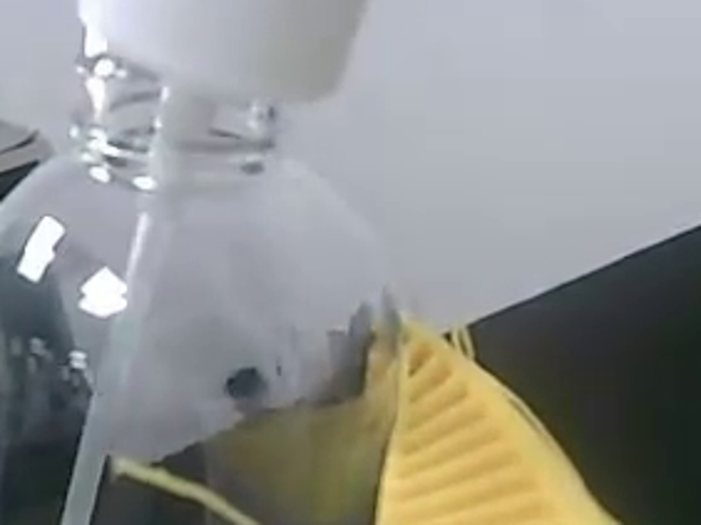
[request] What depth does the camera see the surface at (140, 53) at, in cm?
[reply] The depth is 9.4 cm.
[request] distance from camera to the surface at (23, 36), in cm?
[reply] Roughly 126.8 cm from the viewpoint.
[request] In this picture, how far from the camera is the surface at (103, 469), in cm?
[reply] It's about 10.3 cm away.
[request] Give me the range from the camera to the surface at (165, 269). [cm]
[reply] That's 10.0 cm.
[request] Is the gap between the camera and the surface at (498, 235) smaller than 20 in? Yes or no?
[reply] No
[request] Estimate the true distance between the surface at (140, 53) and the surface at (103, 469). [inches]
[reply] Looks like 1.5 in.
